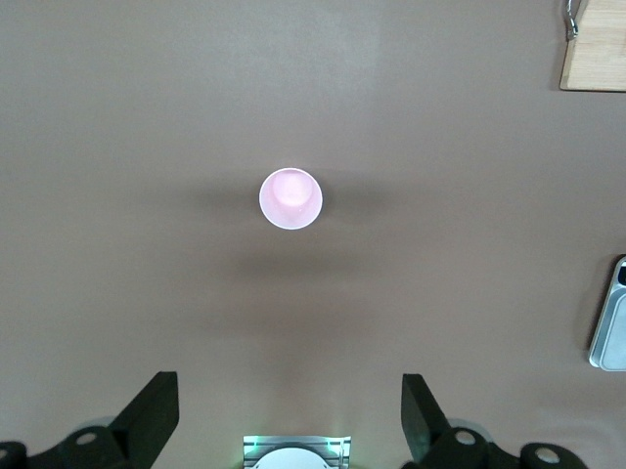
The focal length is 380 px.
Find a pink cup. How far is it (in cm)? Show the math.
Location: (291, 197)
Edge pixels: (259, 199), (322, 199)
Size in pixels = 322 - 259 = 63 px
Actual size ≈ 8.1 cm
Depth = focal length · actual size / size in pixels = 380 · 8.1 / 63 = 48.9 cm
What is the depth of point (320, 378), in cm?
65.1
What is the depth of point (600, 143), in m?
0.533
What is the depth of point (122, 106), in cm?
49.2
